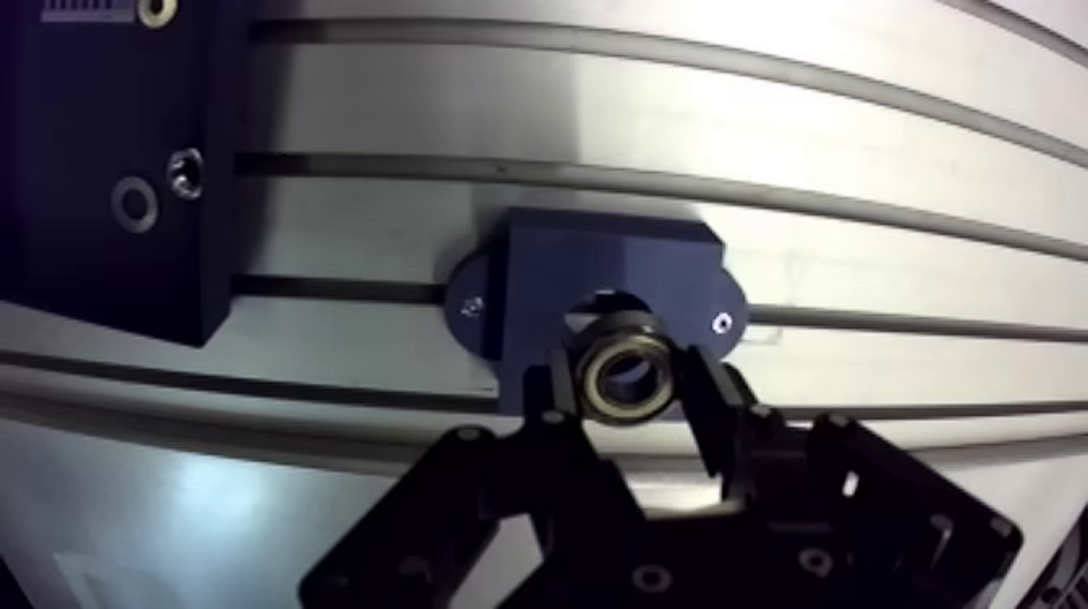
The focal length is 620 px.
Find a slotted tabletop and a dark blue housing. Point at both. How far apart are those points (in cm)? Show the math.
Slotted tabletop: pixel (907, 243), depth ≈ 23.3 cm
Dark blue housing: pixel (544, 292), depth ≈ 21.3 cm
Gap in the image plane ≈ 16.3 cm
Depth gap = 23.3 - 21.3 = 2.0 cm
Straight-line distance = √(gap in the image plane² + depth gap²) = √(16.3² + 2.0²) = 16.4 cm
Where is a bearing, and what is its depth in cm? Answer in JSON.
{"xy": [627, 373], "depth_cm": 18.0}
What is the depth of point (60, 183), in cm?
20.6
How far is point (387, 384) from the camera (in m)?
0.257
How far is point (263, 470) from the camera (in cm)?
26.2
